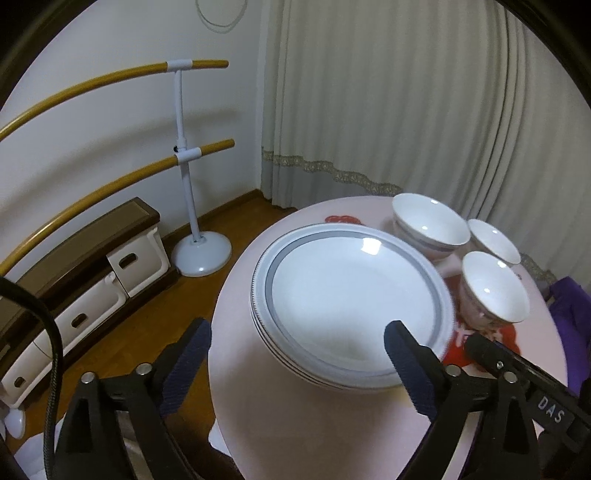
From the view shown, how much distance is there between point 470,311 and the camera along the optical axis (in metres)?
0.21

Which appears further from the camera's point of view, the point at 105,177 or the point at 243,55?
the point at 243,55

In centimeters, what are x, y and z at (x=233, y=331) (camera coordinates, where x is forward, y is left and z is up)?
(21.6, 6.0, -7.5)

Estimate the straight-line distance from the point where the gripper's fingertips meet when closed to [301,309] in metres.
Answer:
0.10

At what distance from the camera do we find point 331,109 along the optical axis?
3.535ft

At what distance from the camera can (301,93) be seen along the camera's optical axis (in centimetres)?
110.3

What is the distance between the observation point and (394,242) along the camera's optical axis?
0.28 meters

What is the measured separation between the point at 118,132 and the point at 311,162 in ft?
3.55

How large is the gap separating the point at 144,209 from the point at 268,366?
102.0 cm

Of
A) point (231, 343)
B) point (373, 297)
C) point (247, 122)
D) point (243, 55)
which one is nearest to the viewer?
point (231, 343)

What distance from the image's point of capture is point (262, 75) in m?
1.16

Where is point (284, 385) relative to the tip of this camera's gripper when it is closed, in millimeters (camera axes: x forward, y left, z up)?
(50, 9, -79)

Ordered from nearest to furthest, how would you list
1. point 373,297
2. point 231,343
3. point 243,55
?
point 231,343
point 373,297
point 243,55

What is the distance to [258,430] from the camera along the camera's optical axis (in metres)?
0.15

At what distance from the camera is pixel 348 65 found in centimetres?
87.0

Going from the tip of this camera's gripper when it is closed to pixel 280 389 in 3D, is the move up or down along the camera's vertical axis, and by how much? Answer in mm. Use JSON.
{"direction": "down", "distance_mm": 81}

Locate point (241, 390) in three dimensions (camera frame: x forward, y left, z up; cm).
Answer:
(17.1, 4.5, -11.6)

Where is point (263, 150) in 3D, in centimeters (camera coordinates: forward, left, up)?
(149.7, 21.9, 71.5)

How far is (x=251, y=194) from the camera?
5.622 ft

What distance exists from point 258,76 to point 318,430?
5.477 feet

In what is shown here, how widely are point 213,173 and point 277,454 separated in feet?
4.89

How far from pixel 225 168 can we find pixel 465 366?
1.56 metres

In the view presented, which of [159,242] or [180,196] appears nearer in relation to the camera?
[159,242]

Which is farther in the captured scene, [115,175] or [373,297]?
[115,175]

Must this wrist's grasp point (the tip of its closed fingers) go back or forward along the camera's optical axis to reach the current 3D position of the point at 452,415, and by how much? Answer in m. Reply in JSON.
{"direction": "back", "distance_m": 0.084}

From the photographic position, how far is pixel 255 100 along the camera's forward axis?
4.247 ft

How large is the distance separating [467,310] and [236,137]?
152.3 centimetres
